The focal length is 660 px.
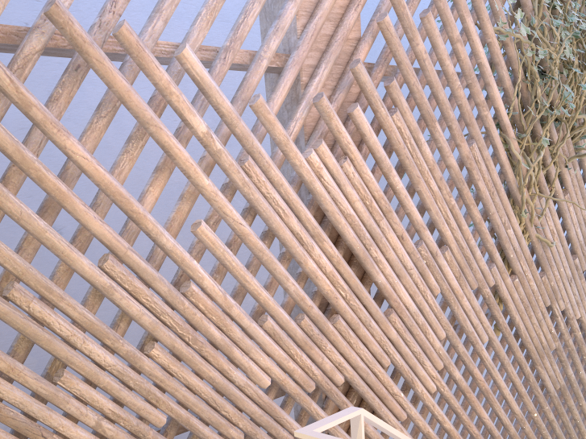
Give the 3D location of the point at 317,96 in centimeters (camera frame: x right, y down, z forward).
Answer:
(6, -27, 183)

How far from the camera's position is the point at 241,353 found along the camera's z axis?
1577mm

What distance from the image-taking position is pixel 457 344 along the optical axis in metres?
2.30

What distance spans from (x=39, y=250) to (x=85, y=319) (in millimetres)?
1726

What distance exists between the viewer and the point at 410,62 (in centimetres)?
219

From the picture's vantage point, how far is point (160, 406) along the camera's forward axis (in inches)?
55.1

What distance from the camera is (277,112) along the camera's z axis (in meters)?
1.80

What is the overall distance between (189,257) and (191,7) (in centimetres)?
218

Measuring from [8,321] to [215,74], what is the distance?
0.73m

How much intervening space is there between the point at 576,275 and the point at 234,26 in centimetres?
195

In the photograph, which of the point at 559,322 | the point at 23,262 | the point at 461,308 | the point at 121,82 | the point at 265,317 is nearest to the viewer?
the point at 23,262

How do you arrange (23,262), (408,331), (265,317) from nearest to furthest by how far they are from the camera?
(23,262), (265,317), (408,331)

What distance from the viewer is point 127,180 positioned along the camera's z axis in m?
3.18

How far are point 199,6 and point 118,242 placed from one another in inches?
90.6

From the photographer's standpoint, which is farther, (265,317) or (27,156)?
(265,317)

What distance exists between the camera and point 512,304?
2581 mm

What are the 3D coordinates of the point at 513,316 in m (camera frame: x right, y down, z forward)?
(0.84, 0.35, 2.61)

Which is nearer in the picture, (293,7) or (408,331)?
(293,7)

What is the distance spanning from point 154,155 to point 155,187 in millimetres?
1804

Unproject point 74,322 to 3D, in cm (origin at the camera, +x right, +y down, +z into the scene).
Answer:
(-43, 19, 135)

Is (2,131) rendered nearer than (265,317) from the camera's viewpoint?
Yes

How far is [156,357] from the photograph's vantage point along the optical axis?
4.61ft

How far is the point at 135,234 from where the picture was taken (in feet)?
4.81
